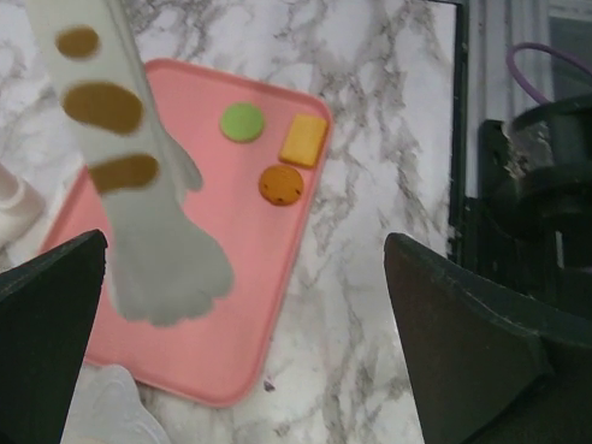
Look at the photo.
Identify whether the pink rectangular tray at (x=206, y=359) is left or right of the gripper in the image.
Answer: left
would 2.5 centimetres of forward travel leave the gripper short of the pink rectangular tray
Answer: Yes
